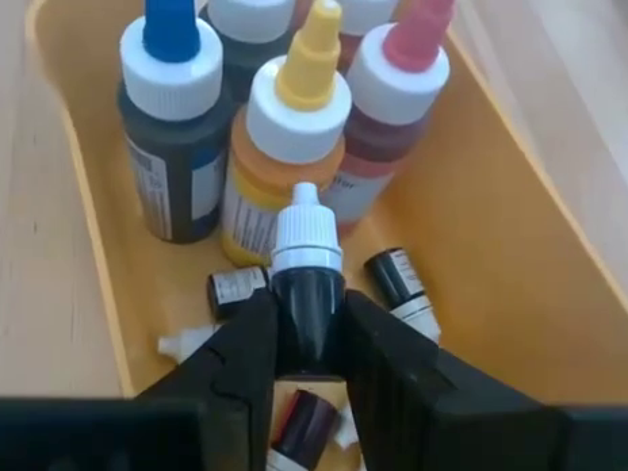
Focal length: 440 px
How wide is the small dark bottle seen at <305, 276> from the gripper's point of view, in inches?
0.7
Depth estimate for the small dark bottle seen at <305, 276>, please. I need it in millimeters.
95
